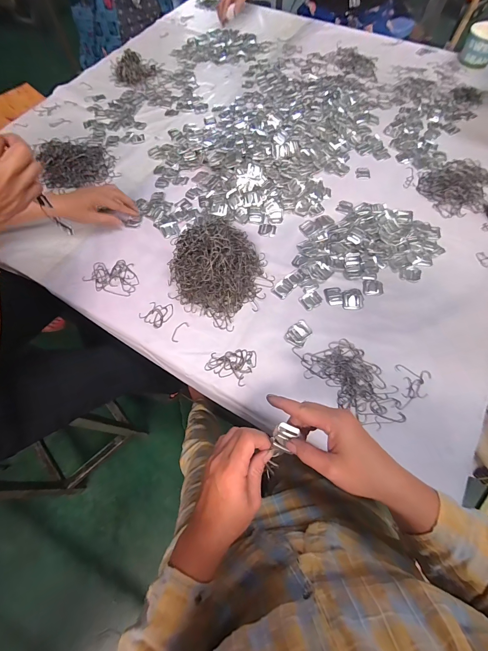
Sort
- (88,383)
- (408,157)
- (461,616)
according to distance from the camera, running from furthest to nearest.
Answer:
(408,157), (88,383), (461,616)

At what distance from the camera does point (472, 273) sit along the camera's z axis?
0.54 meters

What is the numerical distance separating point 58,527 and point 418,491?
51.07 inches

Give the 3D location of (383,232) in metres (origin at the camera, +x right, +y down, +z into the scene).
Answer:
(0.269, -0.179, 0.566)

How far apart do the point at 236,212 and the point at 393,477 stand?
20.85 inches

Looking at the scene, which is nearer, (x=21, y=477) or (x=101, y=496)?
(x=101, y=496)

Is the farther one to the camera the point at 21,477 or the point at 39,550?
the point at 21,477

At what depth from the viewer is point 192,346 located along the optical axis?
0.50m

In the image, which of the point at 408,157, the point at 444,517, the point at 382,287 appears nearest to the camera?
the point at 444,517

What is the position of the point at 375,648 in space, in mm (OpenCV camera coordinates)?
(92, 226, 206)

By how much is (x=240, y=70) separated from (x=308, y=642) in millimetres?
1163

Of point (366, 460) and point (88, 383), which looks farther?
point (88, 383)

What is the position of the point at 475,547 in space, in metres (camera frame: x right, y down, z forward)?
(0.207, 0.198, 0.263)

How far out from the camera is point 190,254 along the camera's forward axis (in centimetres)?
49.3

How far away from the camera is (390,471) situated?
0.28 metres

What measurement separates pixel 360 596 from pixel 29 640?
4.215ft

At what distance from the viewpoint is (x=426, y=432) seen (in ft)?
1.44

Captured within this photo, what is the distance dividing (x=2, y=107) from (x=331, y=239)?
1.32m

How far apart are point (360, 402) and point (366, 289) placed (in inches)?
8.23

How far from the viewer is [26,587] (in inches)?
39.78

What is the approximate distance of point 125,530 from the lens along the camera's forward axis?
1.05 metres

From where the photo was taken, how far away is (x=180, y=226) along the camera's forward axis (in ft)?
2.00

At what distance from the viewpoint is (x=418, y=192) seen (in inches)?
25.07
